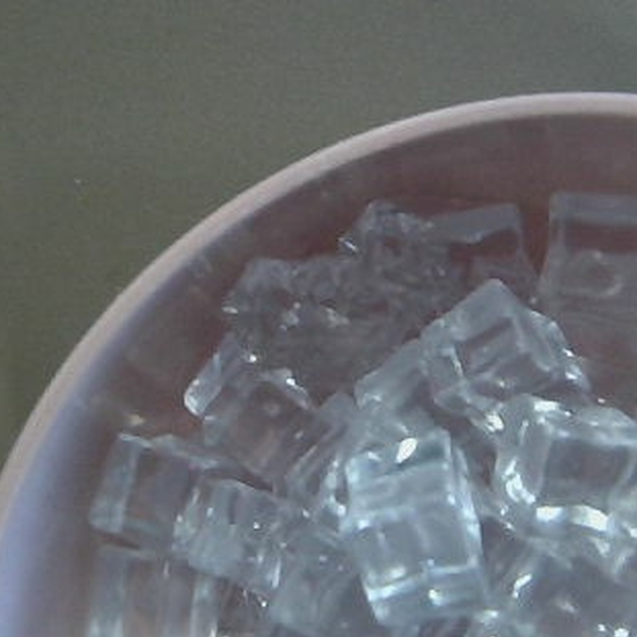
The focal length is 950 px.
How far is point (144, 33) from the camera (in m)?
0.25
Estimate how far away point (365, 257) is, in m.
0.20
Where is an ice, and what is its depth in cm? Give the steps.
Pixel: (152, 619)
Endpoints: (92, 598), (216, 624)
Apparent span = sqrt((216 - 92)**2 + (624 - 598)**2) = 127 px
Physical span ~ 2.7 cm
Depth = focal length * physical span / apparent span = 950 * 2.7 / 127 = 20.2 cm
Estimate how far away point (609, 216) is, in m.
0.20
